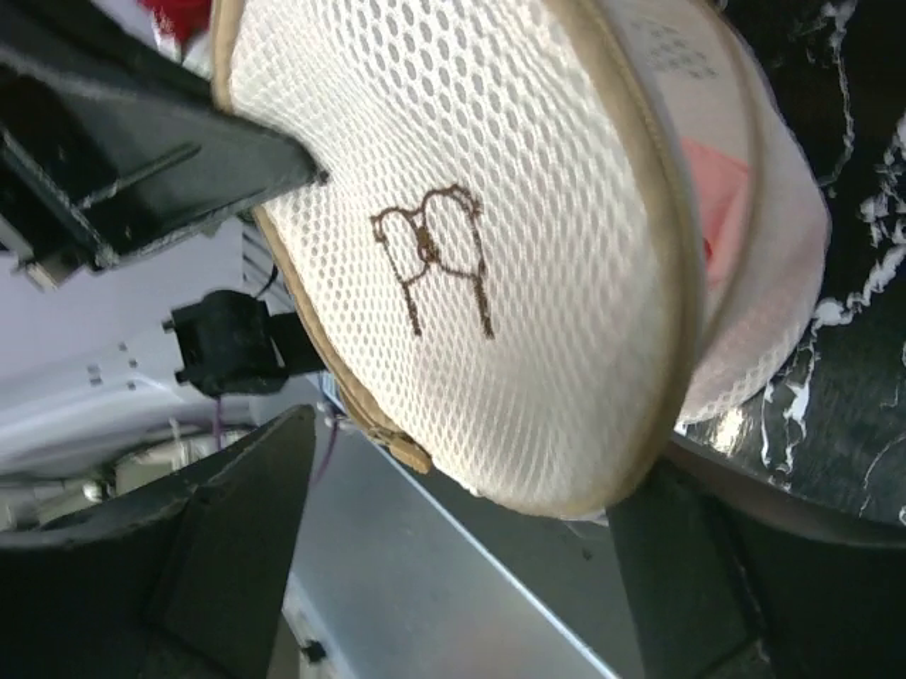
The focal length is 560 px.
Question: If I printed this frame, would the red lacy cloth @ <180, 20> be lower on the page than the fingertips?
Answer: no

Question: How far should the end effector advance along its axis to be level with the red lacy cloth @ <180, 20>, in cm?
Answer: 39.0cm

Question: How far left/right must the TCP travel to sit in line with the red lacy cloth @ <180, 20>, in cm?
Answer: left by 21.4cm

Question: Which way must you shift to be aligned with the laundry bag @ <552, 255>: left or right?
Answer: right

